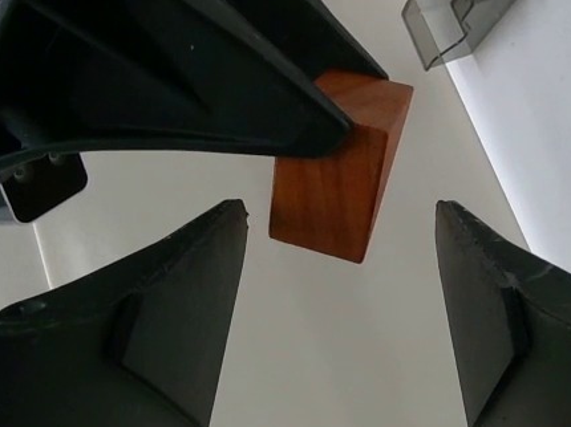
range to the orange block near (333,170) = 137 mm
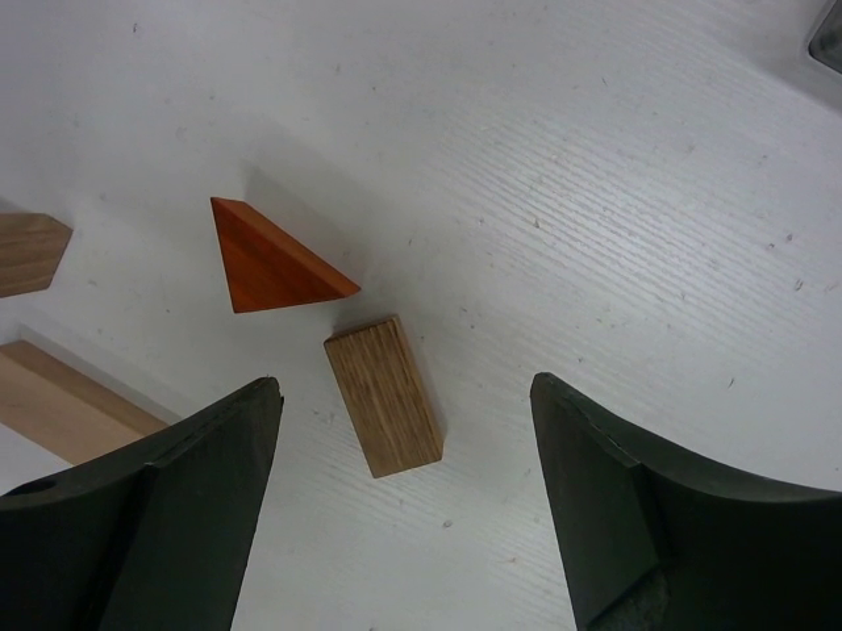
range to the orange triangle near (274,258) = 180 mm
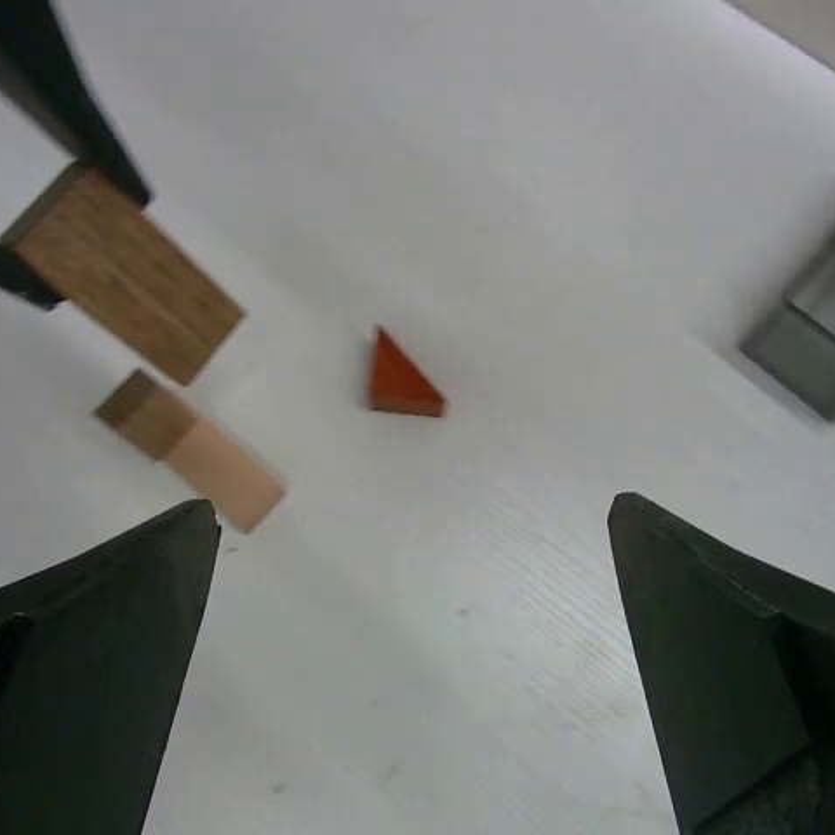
range to the small brown block near (143,416) = 320 mm
